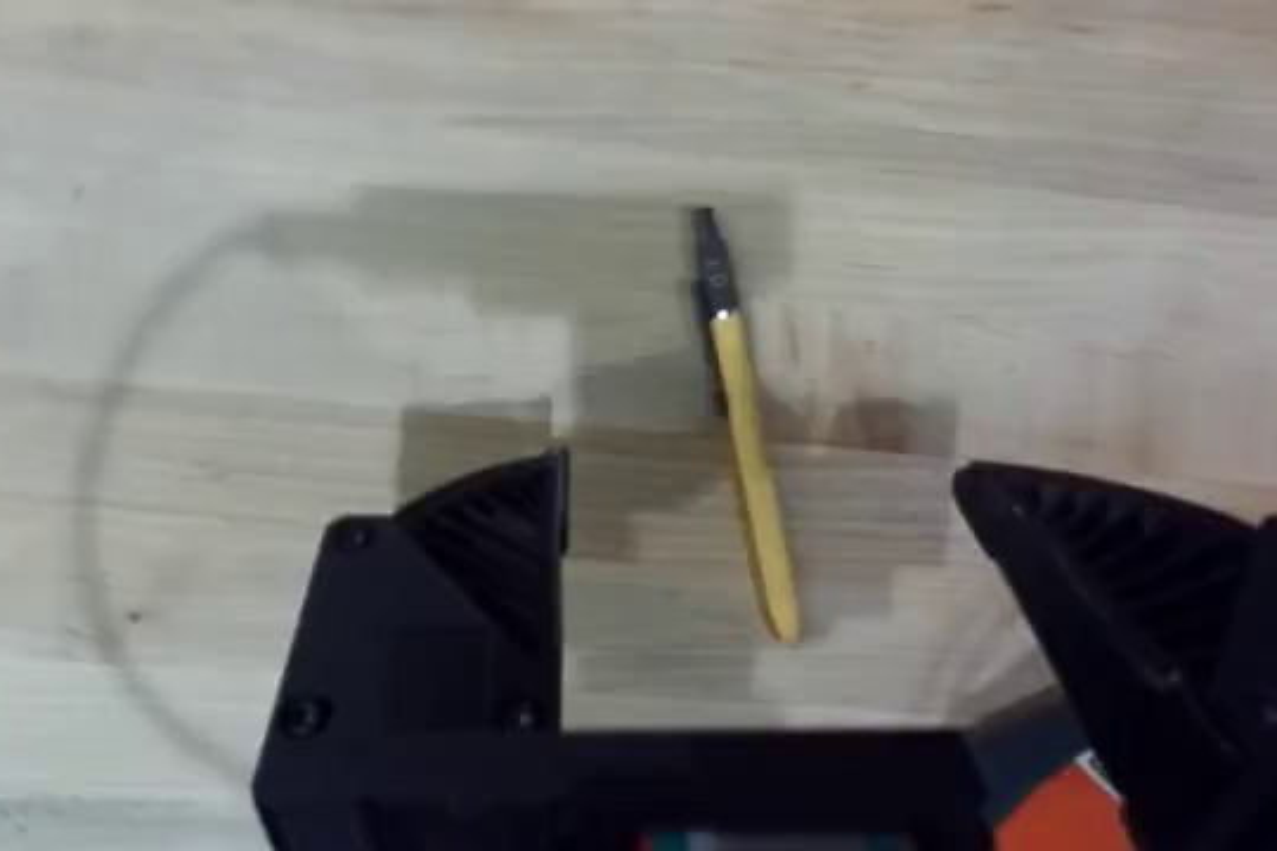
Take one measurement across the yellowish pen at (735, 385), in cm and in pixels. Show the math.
Real size ≈ 14.6 cm
Edges: (702, 209), (784, 641)
Apparent size = sqrt((784 - 702)^2 + (641 - 209)^2) = 440 px
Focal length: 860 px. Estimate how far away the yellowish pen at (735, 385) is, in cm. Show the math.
Depth = focal length * real size / apparent size = 860 * 14.6 / 440 = 28.5 cm
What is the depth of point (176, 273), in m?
0.271
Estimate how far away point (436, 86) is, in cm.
27.2
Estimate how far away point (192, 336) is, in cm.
27.3
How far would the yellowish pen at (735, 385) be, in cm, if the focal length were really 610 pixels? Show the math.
Depth = focal length * real size / apparent size = 610 * 14.6 / 440 = 20.2 cm
